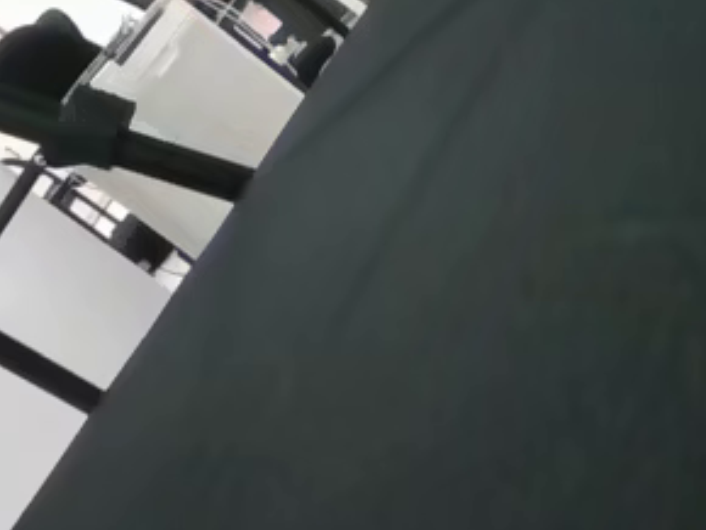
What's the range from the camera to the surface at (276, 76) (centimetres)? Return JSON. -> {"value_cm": 289.0}
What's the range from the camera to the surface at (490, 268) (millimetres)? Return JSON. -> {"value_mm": 310}
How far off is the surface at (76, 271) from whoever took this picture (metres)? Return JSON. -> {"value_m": 2.667}
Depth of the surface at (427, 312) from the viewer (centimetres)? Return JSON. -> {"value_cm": 32.7}
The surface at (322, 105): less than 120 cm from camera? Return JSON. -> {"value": true}
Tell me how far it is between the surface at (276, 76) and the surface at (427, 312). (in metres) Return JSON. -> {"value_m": 2.596}
